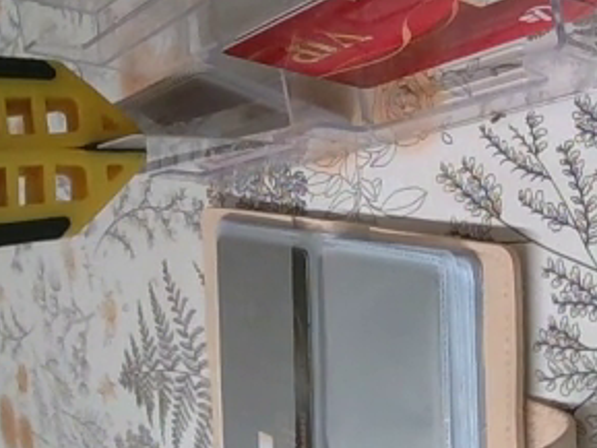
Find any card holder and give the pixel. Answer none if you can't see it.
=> <379, 382>
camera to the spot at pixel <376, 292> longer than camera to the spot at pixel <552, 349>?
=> Yes.
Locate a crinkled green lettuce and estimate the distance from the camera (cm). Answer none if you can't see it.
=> none
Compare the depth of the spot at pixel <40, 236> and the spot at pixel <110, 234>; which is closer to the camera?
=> The spot at pixel <40, 236> is in front.
